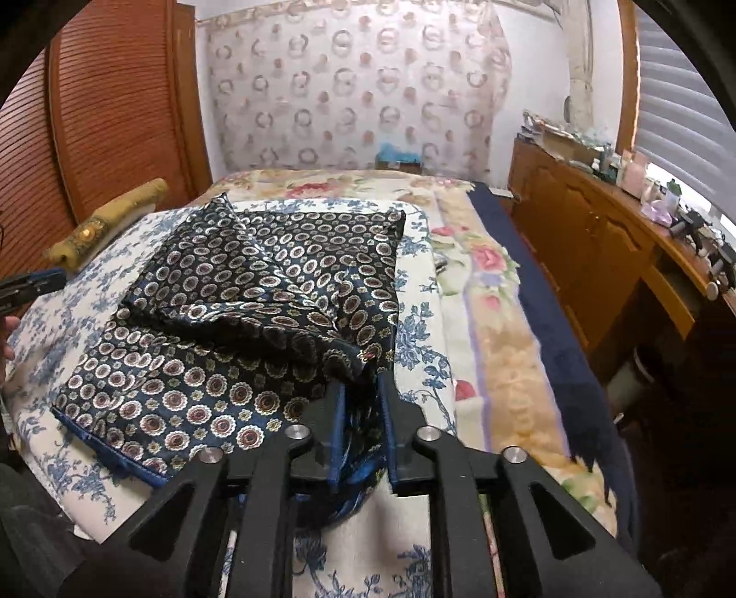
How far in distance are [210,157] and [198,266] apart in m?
2.419

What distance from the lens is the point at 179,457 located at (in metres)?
0.118

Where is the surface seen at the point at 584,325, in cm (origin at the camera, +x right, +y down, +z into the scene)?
(103.8, 9.9, 100.9)

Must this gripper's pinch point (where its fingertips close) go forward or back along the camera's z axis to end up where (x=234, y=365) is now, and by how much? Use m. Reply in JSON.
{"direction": "forward", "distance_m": 0.042}

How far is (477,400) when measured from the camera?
17.54 inches

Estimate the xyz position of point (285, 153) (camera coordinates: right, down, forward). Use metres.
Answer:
(-0.592, -1.188, 1.954)

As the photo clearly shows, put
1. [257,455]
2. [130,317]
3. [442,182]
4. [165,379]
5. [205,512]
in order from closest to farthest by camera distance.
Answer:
1. [205,512]
2. [257,455]
3. [165,379]
4. [130,317]
5. [442,182]

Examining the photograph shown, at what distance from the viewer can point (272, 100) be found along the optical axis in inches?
65.14

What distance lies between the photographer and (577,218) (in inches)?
41.09

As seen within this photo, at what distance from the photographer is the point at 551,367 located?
0.485m

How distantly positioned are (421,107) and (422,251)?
1928mm

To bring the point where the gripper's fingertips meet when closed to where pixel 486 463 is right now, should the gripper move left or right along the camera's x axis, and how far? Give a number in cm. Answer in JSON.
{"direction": "right", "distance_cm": 3.3}

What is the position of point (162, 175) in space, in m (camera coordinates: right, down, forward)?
(-0.946, -0.616, 1.001)

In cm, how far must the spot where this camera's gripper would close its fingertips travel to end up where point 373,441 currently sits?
3.5

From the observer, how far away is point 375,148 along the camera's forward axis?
188.8cm

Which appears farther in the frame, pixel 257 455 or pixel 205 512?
pixel 257 455

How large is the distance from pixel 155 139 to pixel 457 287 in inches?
55.33

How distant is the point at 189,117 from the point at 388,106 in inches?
52.67

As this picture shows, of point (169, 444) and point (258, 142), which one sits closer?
point (169, 444)

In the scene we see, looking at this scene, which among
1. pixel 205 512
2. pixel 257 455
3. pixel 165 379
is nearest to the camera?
pixel 205 512

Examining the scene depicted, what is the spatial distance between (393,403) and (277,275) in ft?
0.560

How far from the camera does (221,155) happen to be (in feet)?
6.450

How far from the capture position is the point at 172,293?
21.2cm

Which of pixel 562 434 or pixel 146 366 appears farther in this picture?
pixel 562 434

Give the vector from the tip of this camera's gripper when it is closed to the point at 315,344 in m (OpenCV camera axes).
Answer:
(-0.025, -0.015, 0.018)

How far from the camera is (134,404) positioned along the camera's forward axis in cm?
13.3

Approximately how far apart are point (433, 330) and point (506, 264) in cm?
67.5
